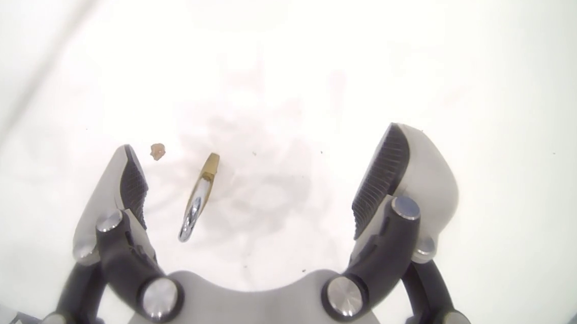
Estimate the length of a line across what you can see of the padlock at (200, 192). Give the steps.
Real span ≈ 6.6 cm
Opposite edges: (181, 242), (216, 154)
Span in the image = √((216 − 181)² + (242 − 154)²) = 95 px
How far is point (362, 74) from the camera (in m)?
0.17
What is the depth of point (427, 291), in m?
0.07
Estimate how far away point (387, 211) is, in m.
0.07
